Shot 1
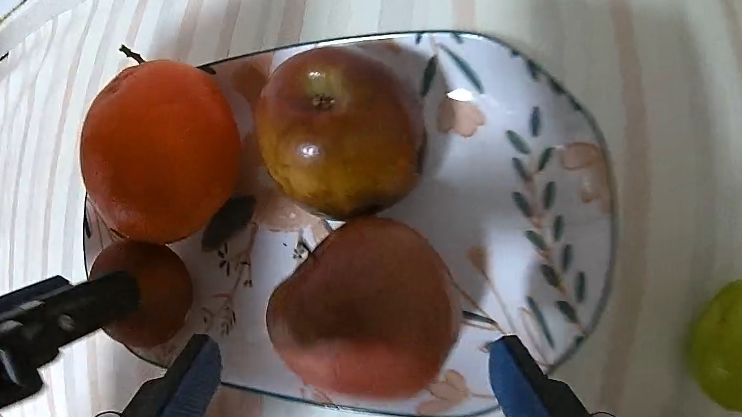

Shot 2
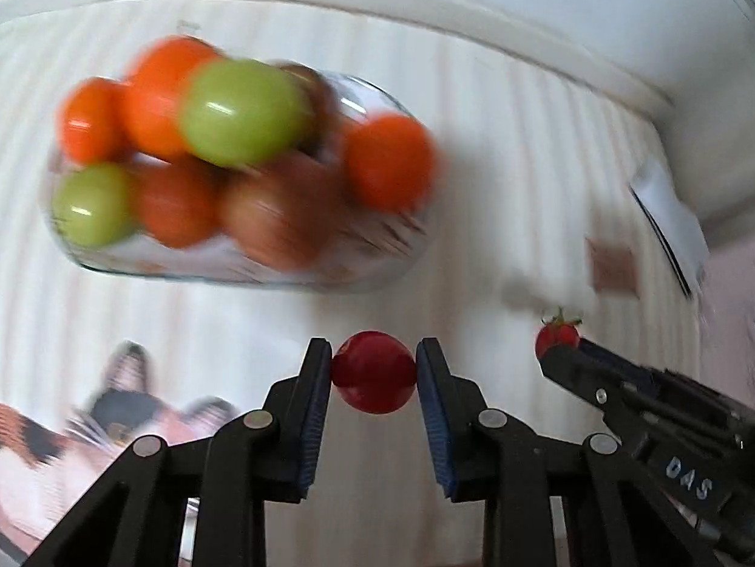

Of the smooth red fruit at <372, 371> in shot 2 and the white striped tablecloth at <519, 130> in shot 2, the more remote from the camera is the white striped tablecloth.
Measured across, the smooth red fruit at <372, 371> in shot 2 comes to 2.8 cm.
